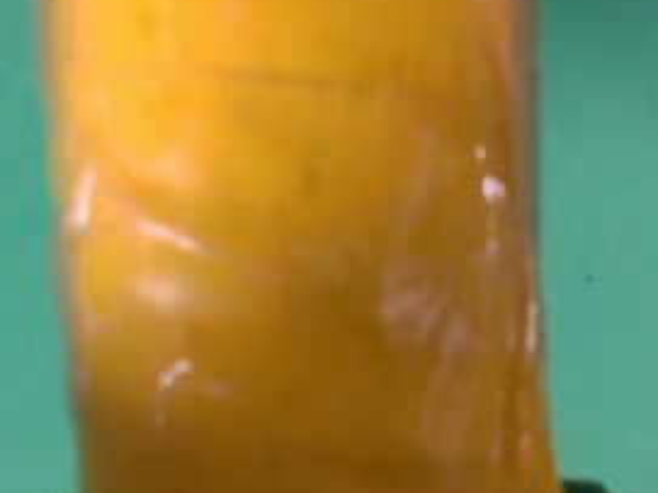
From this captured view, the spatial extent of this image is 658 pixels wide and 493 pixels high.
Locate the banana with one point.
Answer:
(302, 261)

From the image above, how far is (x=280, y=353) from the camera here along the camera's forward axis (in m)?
0.095

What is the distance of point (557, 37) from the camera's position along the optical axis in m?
0.291

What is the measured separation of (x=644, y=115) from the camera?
0.293m

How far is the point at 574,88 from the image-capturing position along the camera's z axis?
0.960 feet

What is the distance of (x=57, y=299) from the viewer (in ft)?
0.973

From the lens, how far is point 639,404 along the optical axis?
0.982ft

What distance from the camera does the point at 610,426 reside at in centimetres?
30.0
